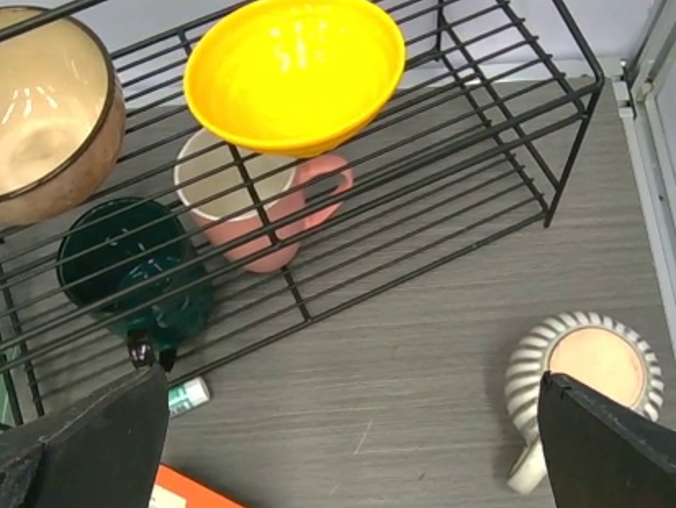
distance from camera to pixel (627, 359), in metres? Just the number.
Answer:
0.392
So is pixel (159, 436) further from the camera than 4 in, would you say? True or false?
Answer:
True.
